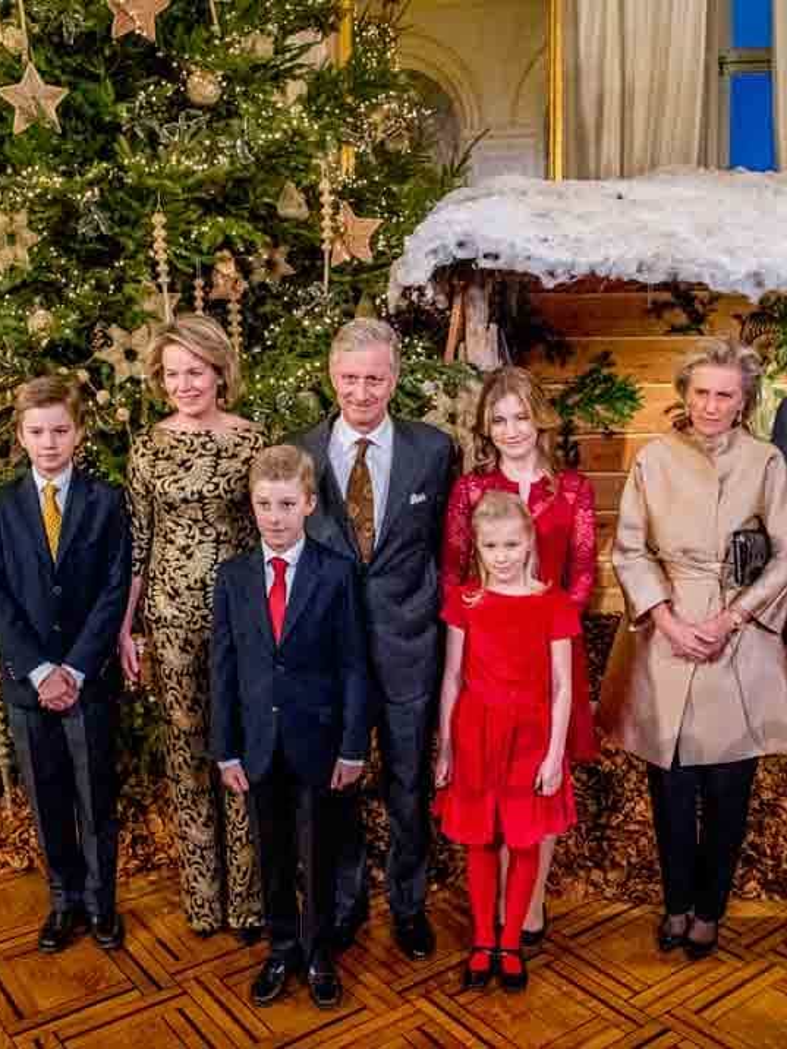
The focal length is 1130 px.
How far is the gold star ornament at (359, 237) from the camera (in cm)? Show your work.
Edge pixels: (344, 202), (344, 262)
Physical size ≈ 21.4 cm
Size in the image = 262 − 202 = 60 px
Depth = focal length × physical size ÷ size in the image = 1130 × 21.4 ÷ 60 = 403.0 cm
